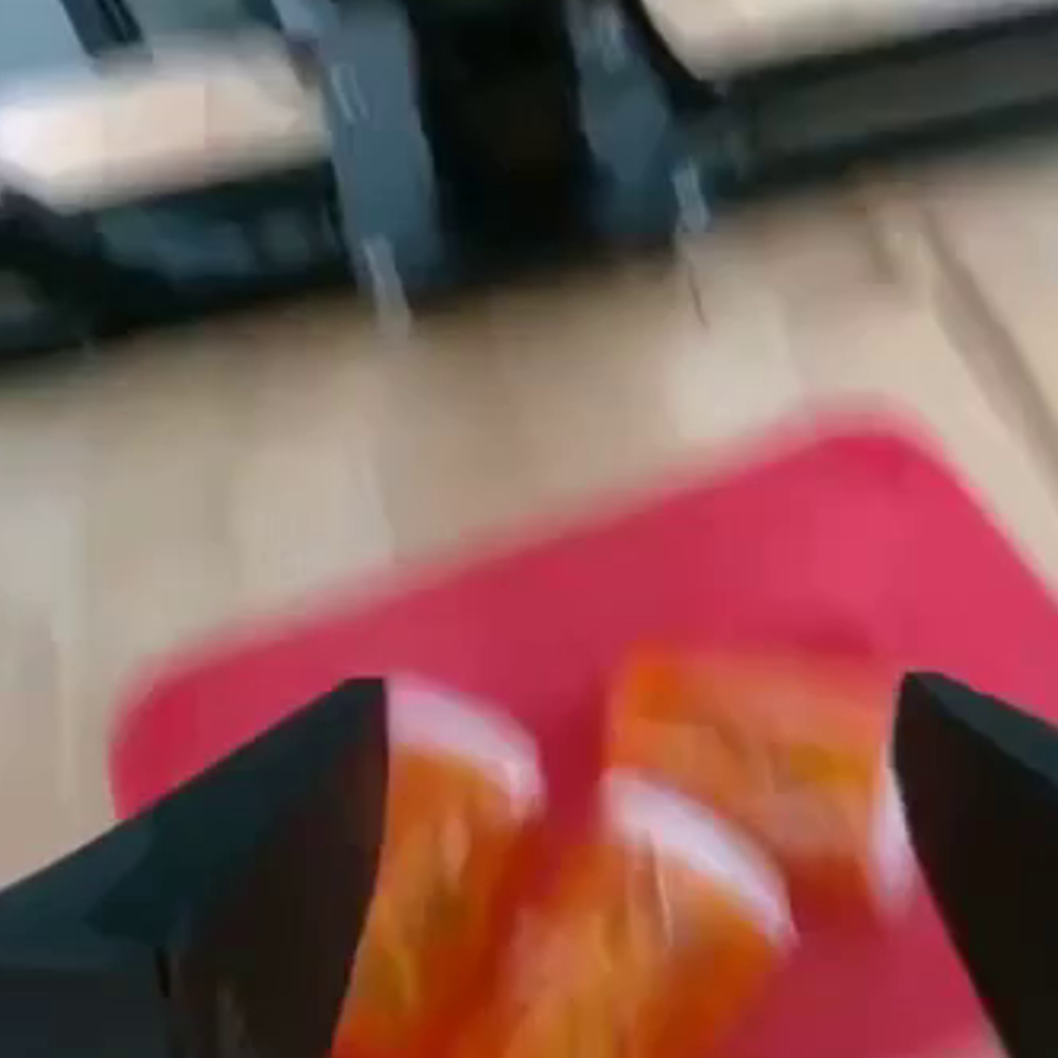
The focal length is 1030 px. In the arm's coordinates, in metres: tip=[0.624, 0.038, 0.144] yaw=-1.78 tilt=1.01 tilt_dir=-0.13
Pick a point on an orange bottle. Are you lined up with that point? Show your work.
Orange bottle: at (658, 935)
Where the gripper would land if it went straight down: (679, 985)
Offset right in the image ≈ -0.004 m
Offset up in the image ≈ 0.008 m
Image right, in the arm's axes = (cos(yaw), sin(yaw)) = (cos(-1.78), sin(-1.78)) = (-0.208, -0.978)
Image up, in the arm's axes = (-sin(yaw), cos(yaw)) = (0.978, -0.208)
Move = offset right · image right + offset up · image up = -0.004 · (-0.208, -0.978) + 0.008 · (0.978, -0.208) = (0.009, 0.002) m
Goal = tip + move = (0.624, 0.038) + (0.009, 0.002) = (0.633, 0.040) m
Length of the move = √(0.009² + 0.002²) = 0.009 m
Lined up (within 0.02 m)? 0.009 < 0.02, so yes
